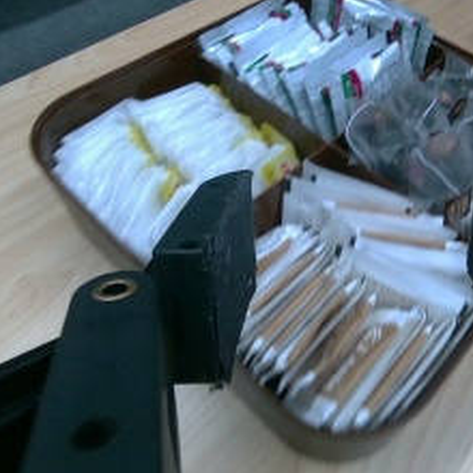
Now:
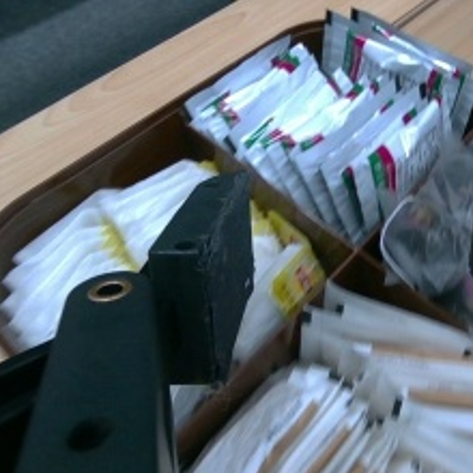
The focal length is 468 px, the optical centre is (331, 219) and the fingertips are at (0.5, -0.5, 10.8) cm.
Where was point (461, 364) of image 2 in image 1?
[402, 217]
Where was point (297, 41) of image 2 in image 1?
[291, 0]
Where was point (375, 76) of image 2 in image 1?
[351, 25]
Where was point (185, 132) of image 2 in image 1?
[197, 61]
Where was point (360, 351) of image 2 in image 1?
[326, 205]
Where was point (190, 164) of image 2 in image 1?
[200, 86]
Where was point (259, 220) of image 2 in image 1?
[253, 130]
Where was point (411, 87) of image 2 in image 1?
[379, 33]
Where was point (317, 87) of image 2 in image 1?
[305, 33]
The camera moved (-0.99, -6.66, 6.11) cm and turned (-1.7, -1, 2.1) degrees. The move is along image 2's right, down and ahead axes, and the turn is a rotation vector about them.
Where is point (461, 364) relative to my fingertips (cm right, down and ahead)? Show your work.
Match in image 1: (402, 217)
Lens distortion: small
With the camera's turn undone = (402, 217) rotated by (1.7, 1, -2.1) degrees = (410, 200)
Disparity in y = 200 - 364 = -164 px
Pixels from centre = 200 - 219 = -19 px
Depth = (focal length * move down - pixels from centre * move ahead) / disparity = (468 * (-6.66) - (-19) * 6.11) / (-164) = (-3116.88 - (-116.09)) / (-164) = -3000.79 / (-164) = 18.3 cm
Right of the camera = (x - centre x) * depth / focal length = (461 - 331) * 18.3 / 468 = 5.1 cm
Down from the camera = (y - centre y) * depth / focal length = (364 - 219) * 18.3 / 468 = 5.7 cm
From the fingertips = (right, down, depth) - fingertips = (5.1, 5.7, 18.3) - (0.5, -0.5, 10.8) = (4.6, 6.2, 7.5) cm
Is that point where the fingertips would close? no
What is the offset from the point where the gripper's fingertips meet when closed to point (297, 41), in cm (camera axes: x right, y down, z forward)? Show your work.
Match in image 1: (291, 0)
Lens distortion: small
With the camera's turn undone = (291, 0) rotated by (1.7, 1, -2.1) degrees = (290, -15)
Disparity in y = -15 - 41 = -56 px
Pixels from centre = -15 - 219 = -234 px
Depth = (focal length * move down - pixels from centre * move ahead) / disparity = (468 * (-6.66) - (-234) * 6.11) / (-56) = (-3116.88 - (-1429.74)) / (-56) = -1687.14 / (-56) = 30.1 cm
Right of the camera = (x - centre x) * depth / focal length = (297 - 331) * 30.1 / 468 = -2.2 cm
Down from the camera = (y - centre y) * depth / focal length = (41 - 219) * 30.1 / 468 = -11.4 cm
From the fingertips = (right, down, depth) - fingertips = (-2.2, -11.4, 30.1) - (0.5, -0.5, 10.8) = (-2.7, -10.9, 19.3) cm
Is that point where the fingertips would close? no
